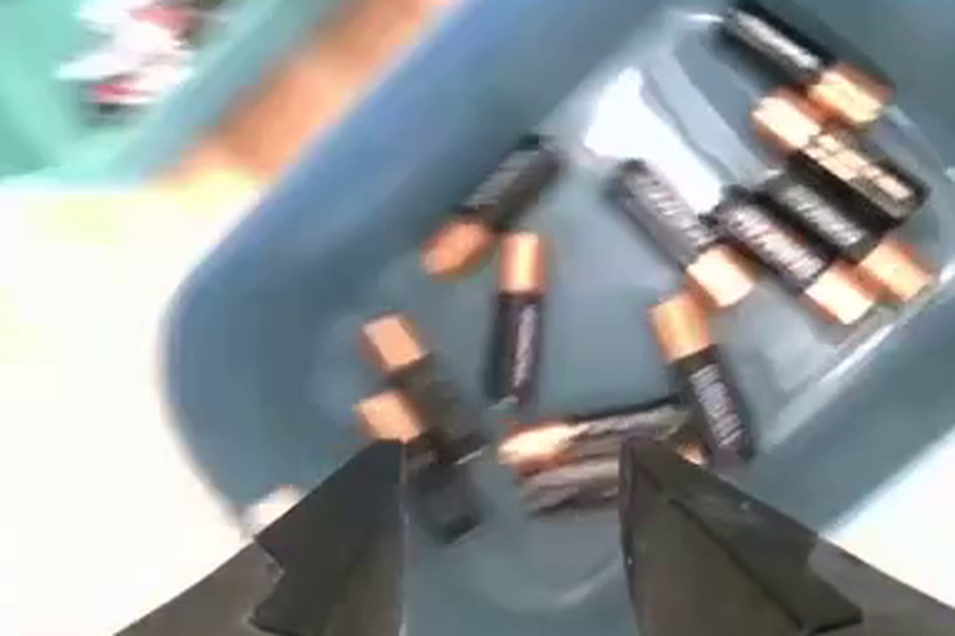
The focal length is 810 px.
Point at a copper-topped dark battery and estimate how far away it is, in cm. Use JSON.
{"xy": [527, 173], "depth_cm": 22.6}
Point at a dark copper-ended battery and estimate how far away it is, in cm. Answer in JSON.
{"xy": [849, 93], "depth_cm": 20.6}
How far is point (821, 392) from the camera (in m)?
0.218
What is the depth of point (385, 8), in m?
0.247
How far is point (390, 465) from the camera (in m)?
0.096
